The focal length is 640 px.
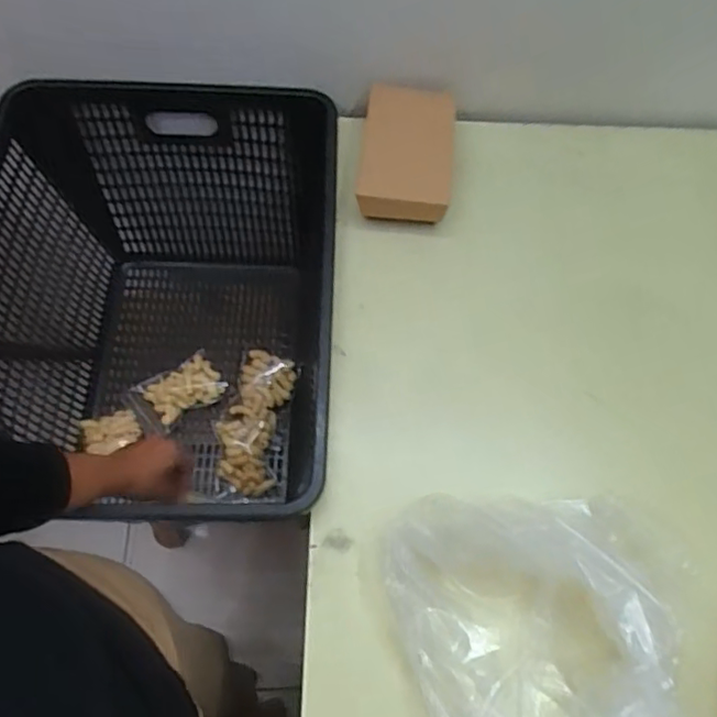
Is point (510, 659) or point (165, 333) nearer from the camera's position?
point (510, 659)

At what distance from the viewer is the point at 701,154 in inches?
31.57

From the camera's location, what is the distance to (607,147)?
85.2cm

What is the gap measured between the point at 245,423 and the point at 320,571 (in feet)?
1.203

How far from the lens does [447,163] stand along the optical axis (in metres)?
0.882

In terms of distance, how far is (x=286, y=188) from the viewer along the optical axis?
99.9cm

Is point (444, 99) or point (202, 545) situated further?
point (202, 545)

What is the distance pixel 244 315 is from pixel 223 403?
170mm

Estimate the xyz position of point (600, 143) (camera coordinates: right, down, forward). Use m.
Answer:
(0.320, -0.282, 0.859)

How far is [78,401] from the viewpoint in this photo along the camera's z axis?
1.120 m

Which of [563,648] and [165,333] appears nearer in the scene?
[563,648]

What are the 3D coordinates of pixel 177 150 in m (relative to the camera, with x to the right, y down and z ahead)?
(-0.257, -0.295, 0.938)

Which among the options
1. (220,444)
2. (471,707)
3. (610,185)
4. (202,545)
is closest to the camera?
(471,707)

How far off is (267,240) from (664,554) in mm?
759

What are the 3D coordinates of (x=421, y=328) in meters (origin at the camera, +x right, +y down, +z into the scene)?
(0.076, -0.035, 0.772)

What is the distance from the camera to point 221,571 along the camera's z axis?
1328 millimetres

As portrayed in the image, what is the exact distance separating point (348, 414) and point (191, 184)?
1.618 feet

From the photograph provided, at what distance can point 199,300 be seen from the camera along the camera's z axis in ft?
3.560

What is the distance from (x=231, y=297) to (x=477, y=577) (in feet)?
2.175

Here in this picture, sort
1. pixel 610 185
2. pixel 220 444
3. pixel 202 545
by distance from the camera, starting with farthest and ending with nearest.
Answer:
1. pixel 202 545
2. pixel 220 444
3. pixel 610 185

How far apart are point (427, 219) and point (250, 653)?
936mm

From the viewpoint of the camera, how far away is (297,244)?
3.543 ft

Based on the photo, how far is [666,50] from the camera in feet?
2.704
